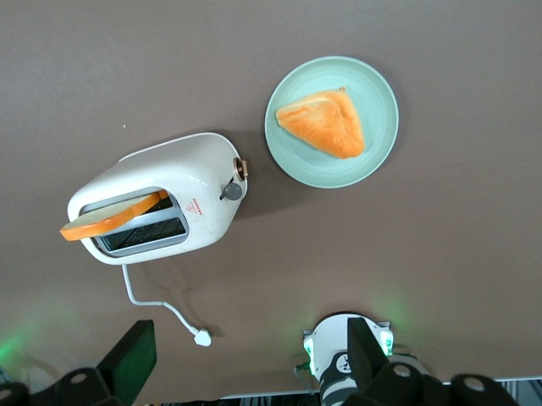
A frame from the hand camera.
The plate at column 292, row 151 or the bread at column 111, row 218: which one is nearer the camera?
The bread.
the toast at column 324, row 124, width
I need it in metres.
About 0.095 metres.
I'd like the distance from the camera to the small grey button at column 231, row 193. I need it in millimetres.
About 428 millimetres.
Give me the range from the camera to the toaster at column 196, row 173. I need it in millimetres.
About 409 millimetres.
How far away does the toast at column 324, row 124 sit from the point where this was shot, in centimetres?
About 46.8 centimetres.
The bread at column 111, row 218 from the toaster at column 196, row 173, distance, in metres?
About 0.111 metres.
